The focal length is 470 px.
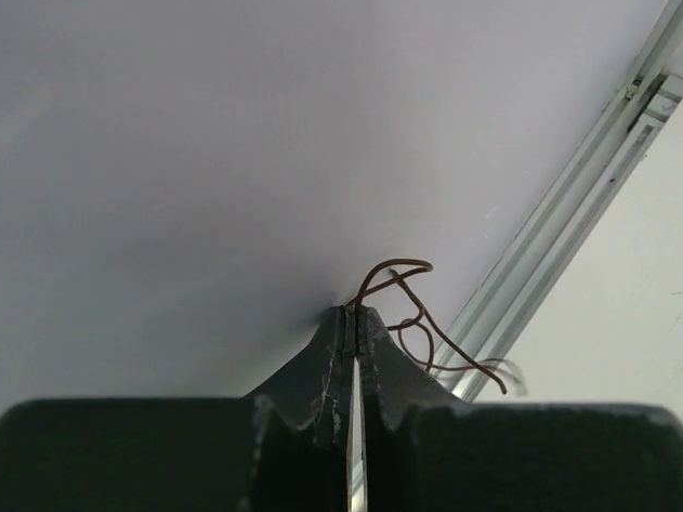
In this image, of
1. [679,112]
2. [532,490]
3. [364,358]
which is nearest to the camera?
[532,490]

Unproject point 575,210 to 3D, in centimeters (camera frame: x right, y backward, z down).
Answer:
(27.6, -54.2, -5.3)

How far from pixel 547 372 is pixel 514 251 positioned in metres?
0.14

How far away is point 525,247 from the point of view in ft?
1.80

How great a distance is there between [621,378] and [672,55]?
376mm

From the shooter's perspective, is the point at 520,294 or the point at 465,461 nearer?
the point at 465,461

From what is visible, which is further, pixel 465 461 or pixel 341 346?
pixel 341 346

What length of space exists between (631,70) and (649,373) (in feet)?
1.16

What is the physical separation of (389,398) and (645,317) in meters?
0.51

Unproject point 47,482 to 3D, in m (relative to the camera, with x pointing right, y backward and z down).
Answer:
(-0.019, -0.031, 0.015)

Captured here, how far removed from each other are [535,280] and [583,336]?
0.261 ft

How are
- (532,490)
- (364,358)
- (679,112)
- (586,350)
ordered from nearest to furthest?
(532,490)
(364,358)
(586,350)
(679,112)

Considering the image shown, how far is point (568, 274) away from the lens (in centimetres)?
51.1

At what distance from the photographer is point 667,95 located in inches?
21.57

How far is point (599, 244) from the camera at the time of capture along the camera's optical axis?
510 millimetres

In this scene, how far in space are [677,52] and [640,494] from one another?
2.167 feet

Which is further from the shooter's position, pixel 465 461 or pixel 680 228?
pixel 680 228

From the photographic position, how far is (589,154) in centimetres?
55.9

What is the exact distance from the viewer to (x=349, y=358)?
0.333 ft

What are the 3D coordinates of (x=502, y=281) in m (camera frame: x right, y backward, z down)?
(0.189, -0.543, 0.031)

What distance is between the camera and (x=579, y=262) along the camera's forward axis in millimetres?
511

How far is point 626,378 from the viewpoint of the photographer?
1.530 ft

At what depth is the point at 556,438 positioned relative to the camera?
1.22 inches
